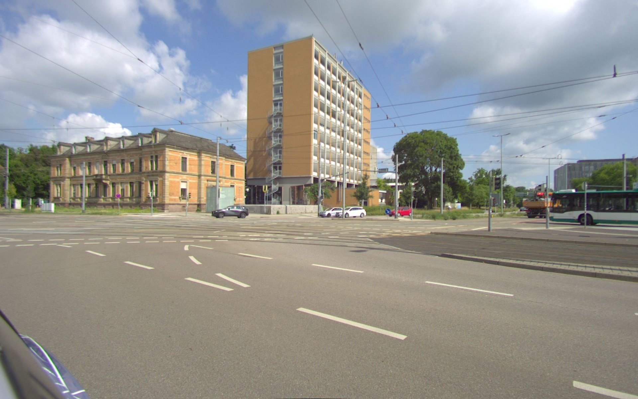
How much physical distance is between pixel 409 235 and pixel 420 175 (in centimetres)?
6293

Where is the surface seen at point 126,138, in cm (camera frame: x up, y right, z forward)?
(1079, -3455, 6100)

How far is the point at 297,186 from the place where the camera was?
75.1m

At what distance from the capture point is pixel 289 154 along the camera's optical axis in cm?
7578

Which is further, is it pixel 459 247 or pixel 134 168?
pixel 134 168

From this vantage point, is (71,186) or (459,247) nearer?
(459,247)

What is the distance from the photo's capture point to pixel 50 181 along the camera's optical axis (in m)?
77.4

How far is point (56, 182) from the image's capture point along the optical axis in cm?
6899

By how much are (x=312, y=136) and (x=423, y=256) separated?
2592 inches

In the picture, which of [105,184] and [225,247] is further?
[105,184]

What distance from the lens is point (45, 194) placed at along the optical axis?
76.2 m

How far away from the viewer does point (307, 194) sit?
255 feet

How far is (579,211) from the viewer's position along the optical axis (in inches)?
1124

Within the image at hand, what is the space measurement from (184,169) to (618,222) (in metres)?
57.1

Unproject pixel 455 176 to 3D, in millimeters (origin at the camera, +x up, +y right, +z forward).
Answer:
(4928, 32539, 76474)

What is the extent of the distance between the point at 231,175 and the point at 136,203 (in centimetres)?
1822

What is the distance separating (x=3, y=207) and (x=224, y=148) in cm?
4919

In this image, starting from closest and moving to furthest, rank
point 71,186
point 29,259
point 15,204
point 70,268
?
1. point 70,268
2. point 29,259
3. point 71,186
4. point 15,204

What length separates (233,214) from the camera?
39492 millimetres

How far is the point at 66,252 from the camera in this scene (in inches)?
393

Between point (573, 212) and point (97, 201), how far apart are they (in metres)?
73.0

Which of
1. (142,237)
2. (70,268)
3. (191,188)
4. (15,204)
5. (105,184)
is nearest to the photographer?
(70,268)

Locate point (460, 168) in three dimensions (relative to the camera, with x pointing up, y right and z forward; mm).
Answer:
(6787, 33944, 77045)
